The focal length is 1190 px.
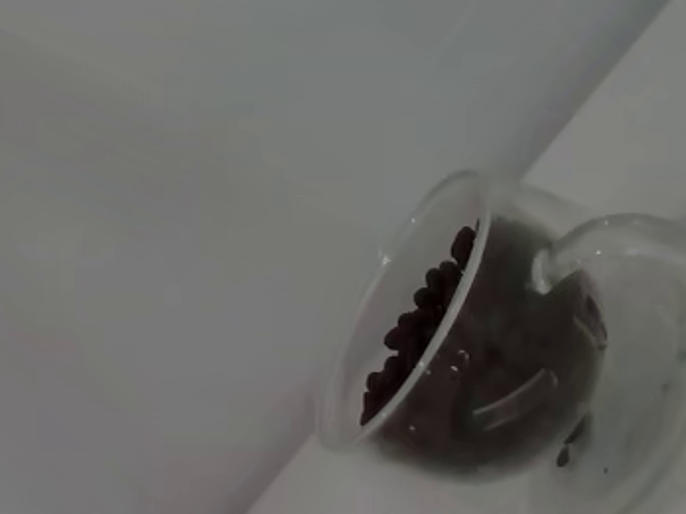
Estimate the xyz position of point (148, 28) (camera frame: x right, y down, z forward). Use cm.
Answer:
(-8.5, -10.0, 51.8)

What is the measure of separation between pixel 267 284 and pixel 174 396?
8.8cm

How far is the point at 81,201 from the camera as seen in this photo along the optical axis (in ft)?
1.847

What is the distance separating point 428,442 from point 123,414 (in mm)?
339

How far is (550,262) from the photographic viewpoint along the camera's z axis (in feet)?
1.093

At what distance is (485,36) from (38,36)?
19.7 cm

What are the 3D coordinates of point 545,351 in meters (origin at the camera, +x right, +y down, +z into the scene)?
(0.055, 0.026, 0.330)

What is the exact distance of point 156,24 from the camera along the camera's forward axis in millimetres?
517

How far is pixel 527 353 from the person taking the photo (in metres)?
0.326

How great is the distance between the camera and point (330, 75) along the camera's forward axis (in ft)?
1.738

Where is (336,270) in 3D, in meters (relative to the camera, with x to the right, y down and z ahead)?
(-0.003, 0.007, 0.582)

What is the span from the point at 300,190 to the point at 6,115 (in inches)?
5.47

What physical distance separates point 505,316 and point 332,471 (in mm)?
272

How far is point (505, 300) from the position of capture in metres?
0.320

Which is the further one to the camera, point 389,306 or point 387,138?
point 387,138

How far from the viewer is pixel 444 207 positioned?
379 millimetres

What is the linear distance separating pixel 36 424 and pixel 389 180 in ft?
0.782

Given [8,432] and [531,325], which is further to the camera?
[8,432]

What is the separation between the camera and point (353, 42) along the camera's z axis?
1.711 ft

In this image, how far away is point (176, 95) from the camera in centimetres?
53.4

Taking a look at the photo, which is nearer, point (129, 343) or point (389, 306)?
point (389, 306)
